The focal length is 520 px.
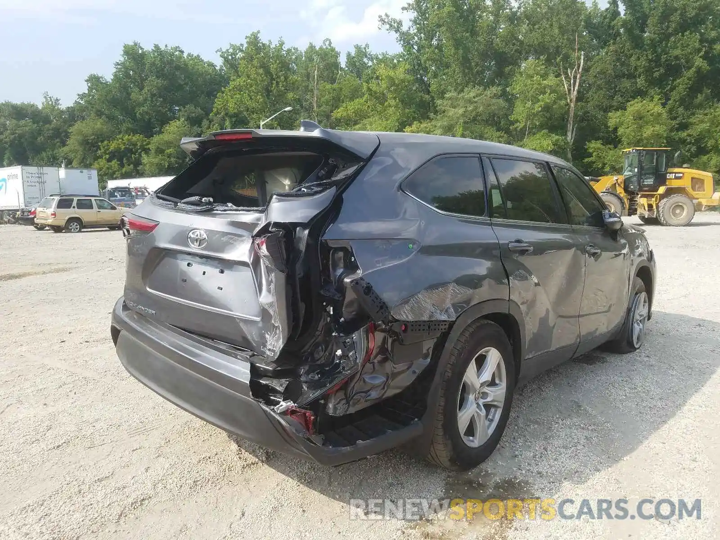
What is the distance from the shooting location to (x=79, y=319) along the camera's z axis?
6238mm

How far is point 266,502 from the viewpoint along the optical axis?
106 inches

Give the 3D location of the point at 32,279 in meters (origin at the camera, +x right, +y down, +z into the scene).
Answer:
(-5.91, 0.17, 9.37)

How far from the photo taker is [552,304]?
11.5 feet

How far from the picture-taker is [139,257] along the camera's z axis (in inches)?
124

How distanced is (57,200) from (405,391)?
23.6m

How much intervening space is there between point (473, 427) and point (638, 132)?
42944 millimetres

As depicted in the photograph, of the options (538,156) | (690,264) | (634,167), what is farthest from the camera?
(634,167)

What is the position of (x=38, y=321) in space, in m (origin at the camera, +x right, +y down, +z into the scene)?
(-3.82, 0.61, 6.16)

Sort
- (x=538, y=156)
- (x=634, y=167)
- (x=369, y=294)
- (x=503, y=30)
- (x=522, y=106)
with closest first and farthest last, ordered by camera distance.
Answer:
(x=369, y=294) → (x=538, y=156) → (x=634, y=167) → (x=522, y=106) → (x=503, y=30)

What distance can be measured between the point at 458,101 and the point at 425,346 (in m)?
41.1

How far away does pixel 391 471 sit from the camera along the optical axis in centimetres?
301

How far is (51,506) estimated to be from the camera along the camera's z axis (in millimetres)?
2654

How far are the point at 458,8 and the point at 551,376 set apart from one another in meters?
52.3

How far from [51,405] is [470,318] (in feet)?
10.3

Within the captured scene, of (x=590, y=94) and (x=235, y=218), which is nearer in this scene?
(x=235, y=218)

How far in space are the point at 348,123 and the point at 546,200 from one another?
47470 millimetres

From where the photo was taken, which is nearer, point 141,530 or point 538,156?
point 141,530

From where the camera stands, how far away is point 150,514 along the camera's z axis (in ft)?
8.56

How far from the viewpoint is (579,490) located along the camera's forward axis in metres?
2.84

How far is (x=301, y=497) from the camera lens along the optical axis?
2.75 metres

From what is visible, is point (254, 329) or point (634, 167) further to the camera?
point (634, 167)

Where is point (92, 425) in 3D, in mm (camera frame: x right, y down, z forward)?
(-1808, 1049, 3506)
